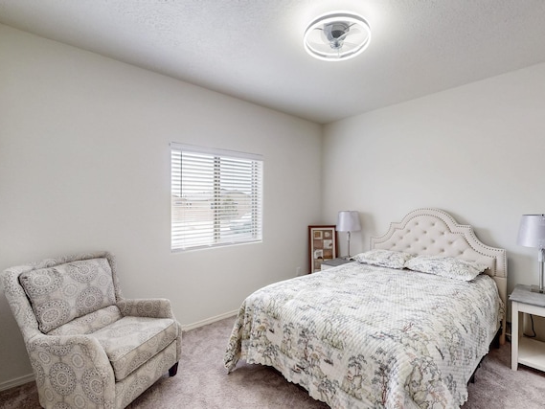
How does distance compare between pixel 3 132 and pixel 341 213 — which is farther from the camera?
pixel 341 213

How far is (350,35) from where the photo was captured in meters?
2.00

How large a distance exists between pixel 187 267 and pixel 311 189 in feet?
7.48

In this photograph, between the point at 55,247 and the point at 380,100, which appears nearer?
the point at 55,247

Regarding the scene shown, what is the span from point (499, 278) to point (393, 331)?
75.6 inches

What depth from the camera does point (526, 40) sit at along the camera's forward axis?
2.13 meters

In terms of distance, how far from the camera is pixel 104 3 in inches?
73.4

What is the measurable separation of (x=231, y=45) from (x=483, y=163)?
282 cm

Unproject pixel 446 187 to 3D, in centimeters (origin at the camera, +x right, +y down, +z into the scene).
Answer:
(206, -20, 314)

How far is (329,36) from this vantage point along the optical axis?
77.4 inches

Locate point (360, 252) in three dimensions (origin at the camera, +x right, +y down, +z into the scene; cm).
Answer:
(131, 71, 399)

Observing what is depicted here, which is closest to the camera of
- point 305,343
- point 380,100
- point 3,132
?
point 305,343

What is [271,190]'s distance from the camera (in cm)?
384

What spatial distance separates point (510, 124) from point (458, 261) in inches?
59.1

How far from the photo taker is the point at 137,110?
2.74m

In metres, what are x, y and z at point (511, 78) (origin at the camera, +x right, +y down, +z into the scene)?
(2.42, -1.28, 2.66)

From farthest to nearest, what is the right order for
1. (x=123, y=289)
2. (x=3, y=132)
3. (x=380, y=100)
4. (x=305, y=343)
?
(x=380, y=100), (x=123, y=289), (x=3, y=132), (x=305, y=343)

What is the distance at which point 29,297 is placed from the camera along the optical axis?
74.9 inches

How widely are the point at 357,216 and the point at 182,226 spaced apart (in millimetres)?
2343

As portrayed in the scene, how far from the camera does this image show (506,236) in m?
2.73

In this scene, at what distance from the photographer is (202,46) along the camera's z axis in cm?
233

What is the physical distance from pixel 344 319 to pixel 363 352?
0.26m

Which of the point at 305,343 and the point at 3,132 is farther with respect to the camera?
the point at 3,132
